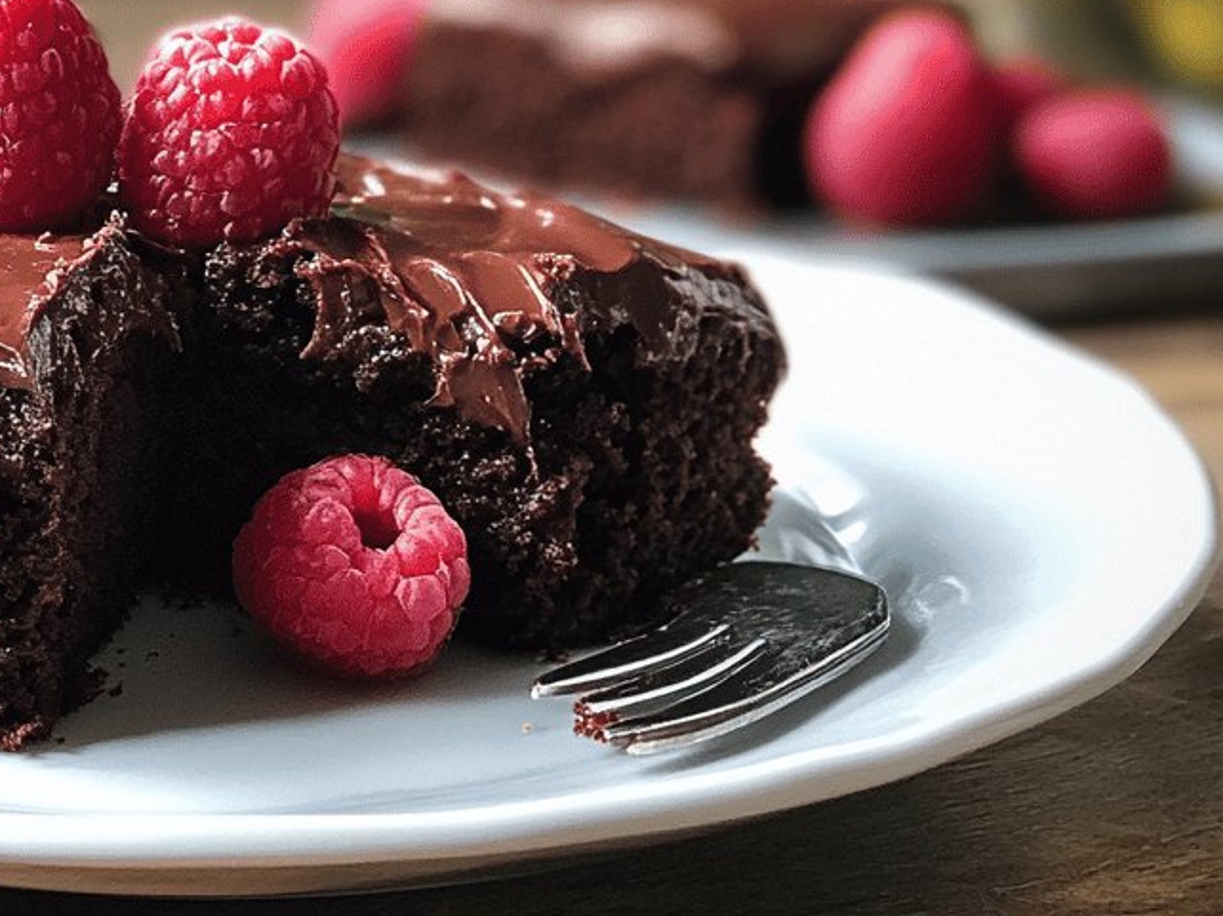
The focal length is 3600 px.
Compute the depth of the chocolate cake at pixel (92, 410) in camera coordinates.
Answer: Approx. 34.3 cm.
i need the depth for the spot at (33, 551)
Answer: Approx. 33.4 cm.
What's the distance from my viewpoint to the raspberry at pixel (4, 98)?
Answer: Approx. 34.4 cm.
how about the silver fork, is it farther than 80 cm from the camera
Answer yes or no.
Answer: No.
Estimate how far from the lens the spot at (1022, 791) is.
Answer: Approx. 32.1 cm.
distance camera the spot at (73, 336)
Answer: Approx. 33.8 cm.
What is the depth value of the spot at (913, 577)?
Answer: Approx. 34.2 cm.
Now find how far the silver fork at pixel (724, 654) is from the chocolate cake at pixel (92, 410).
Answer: Approx. 6.4 cm.
